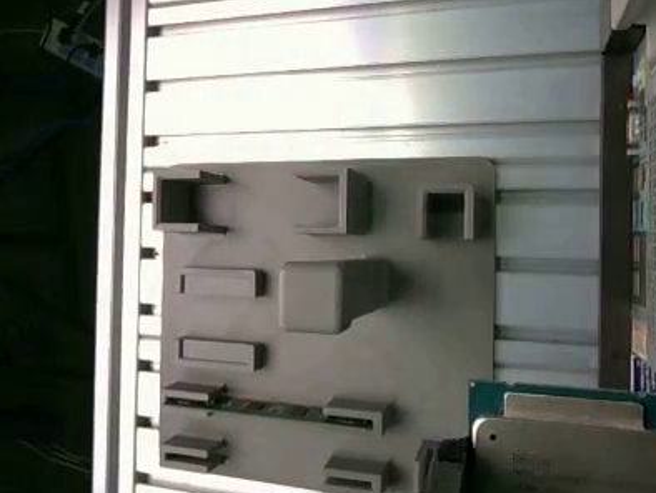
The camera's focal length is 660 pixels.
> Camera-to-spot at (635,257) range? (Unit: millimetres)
About 312 millimeters
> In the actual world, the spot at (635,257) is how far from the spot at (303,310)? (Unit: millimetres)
About 162 millimeters
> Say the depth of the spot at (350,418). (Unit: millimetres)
About 351 millimeters
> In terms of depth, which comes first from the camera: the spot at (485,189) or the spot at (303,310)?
The spot at (303,310)
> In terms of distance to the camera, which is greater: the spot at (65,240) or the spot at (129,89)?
The spot at (65,240)
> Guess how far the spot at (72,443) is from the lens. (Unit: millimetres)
About 1334 millimeters
